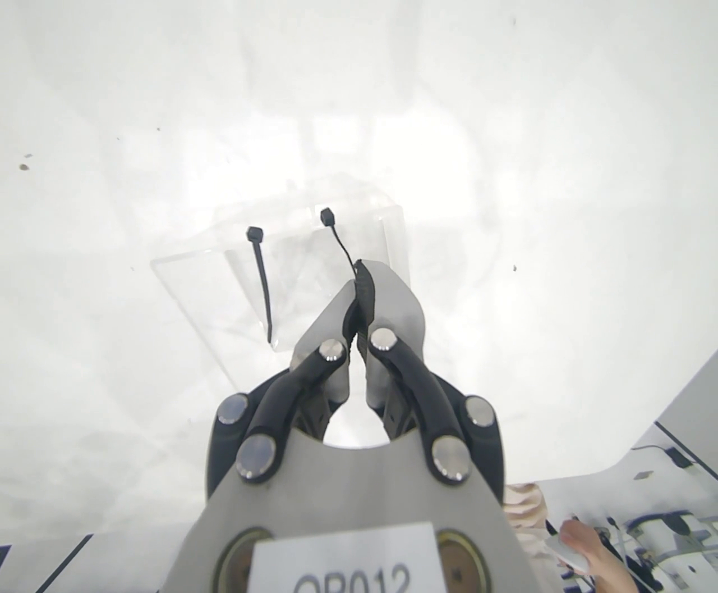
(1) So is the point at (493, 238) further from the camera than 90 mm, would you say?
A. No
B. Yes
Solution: B.
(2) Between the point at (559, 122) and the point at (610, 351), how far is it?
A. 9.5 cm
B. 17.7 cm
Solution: B.
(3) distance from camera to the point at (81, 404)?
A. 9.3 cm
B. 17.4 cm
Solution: B.
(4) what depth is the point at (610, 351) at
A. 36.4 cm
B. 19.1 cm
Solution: B.
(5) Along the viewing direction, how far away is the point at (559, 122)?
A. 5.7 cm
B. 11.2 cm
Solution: B.
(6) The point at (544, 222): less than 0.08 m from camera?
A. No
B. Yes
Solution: A.
